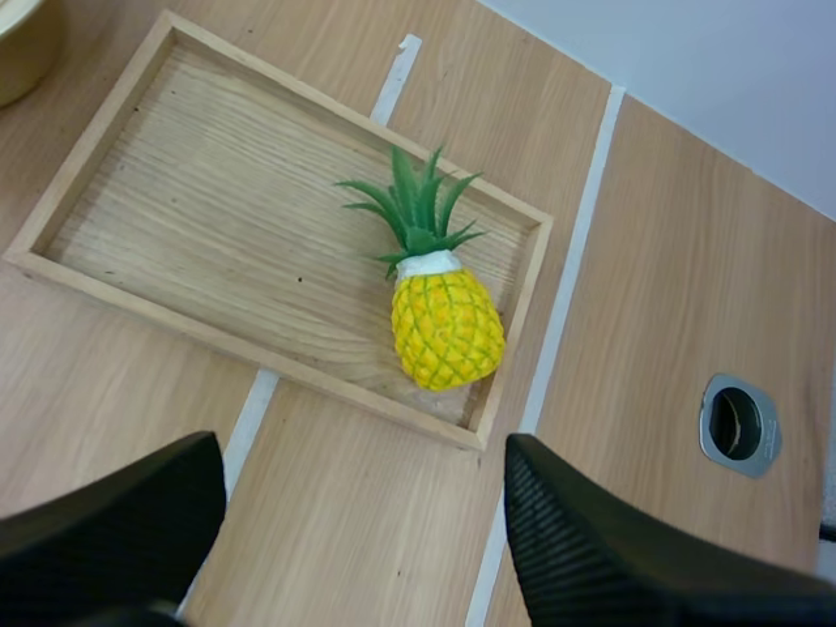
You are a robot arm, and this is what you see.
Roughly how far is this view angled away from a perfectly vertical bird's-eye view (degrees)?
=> 21
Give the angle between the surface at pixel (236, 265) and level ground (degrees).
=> 0
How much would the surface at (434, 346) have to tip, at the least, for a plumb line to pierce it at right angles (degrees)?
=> 38
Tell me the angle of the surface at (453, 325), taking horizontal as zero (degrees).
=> 16
